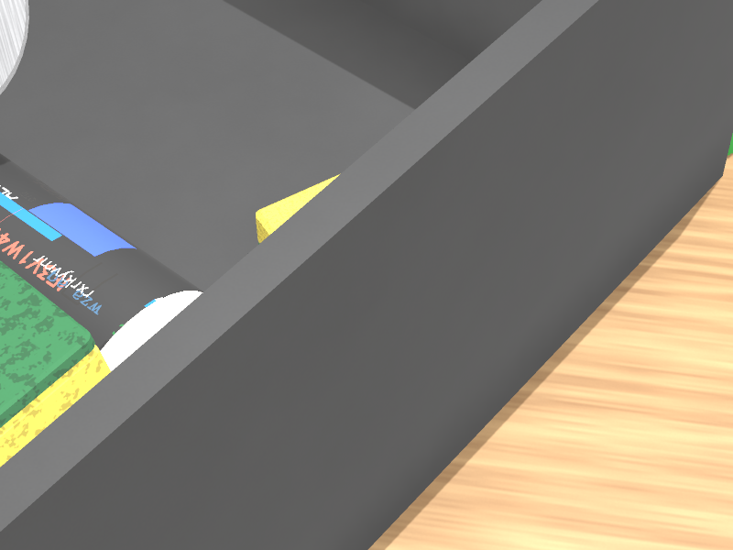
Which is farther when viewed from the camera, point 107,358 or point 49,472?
point 107,358

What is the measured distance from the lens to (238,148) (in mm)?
652

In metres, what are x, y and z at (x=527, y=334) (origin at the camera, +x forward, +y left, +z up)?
(0.551, -0.056, -0.021)

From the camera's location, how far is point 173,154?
65.0 centimetres

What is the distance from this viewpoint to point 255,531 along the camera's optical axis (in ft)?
1.480

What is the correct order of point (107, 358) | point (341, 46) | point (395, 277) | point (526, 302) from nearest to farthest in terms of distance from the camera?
1. point (395, 277)
2. point (107, 358)
3. point (526, 302)
4. point (341, 46)

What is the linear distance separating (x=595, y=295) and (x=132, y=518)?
25.3cm

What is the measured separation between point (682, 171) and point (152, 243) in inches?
8.15

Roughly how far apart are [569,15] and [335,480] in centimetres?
15.6

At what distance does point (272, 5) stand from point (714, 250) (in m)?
0.230

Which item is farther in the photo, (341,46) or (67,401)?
(341,46)

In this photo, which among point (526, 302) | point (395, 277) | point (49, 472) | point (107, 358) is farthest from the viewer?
point (526, 302)

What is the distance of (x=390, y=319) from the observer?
452 mm

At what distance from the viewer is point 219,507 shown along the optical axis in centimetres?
42.4

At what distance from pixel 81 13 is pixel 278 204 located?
0.561 feet

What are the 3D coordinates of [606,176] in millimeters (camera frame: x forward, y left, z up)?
(534, -81, 33)

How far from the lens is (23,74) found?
68.2cm

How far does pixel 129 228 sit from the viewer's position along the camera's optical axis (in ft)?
2.047

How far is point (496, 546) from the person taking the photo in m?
0.533

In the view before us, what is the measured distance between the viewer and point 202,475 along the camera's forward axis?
0.407 meters

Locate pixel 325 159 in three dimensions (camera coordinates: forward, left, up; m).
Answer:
(0.647, 0.017, 0.047)

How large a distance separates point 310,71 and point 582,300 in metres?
0.175

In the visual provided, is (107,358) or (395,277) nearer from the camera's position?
(395,277)
